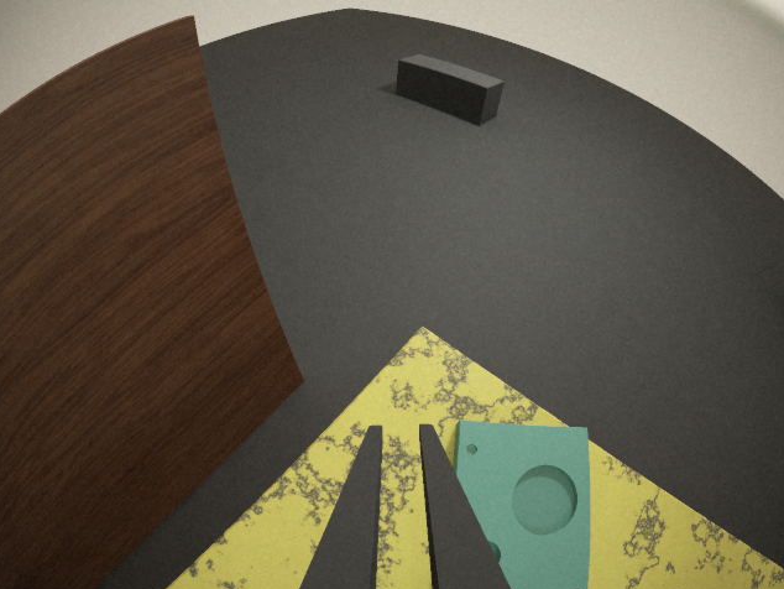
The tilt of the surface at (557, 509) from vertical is 90 degrees.
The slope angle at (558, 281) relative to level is 0 degrees.
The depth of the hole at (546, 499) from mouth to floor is 0.5 cm.
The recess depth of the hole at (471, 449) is 0.3 cm.
